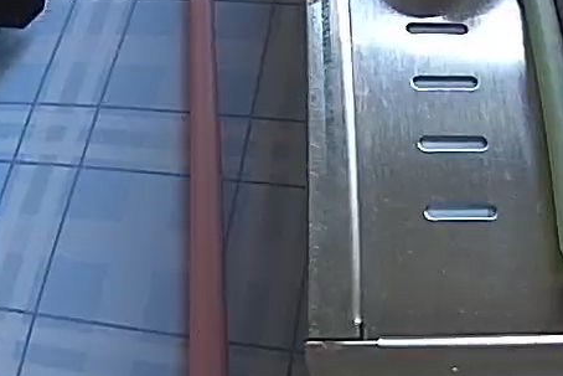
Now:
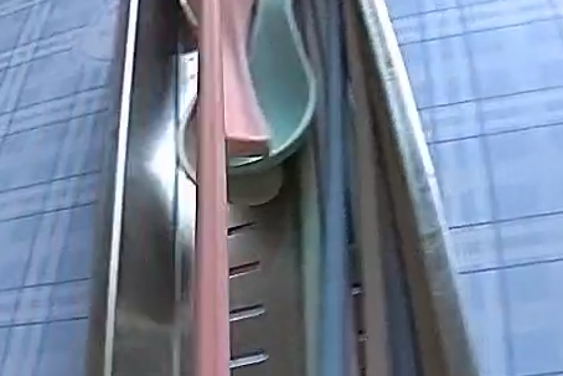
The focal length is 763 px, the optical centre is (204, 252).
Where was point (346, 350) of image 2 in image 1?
out of view
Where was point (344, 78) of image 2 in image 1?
out of view
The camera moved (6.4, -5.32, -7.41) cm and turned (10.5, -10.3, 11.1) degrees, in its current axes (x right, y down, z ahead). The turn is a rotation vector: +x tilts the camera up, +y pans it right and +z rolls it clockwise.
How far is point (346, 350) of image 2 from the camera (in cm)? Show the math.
Match in image 1: out of view, so can't triangulate
Depth ≈ 20.3 cm
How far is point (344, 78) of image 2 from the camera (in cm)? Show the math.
Match in image 1: out of view, so can't triangulate
Depth ≈ 25.8 cm
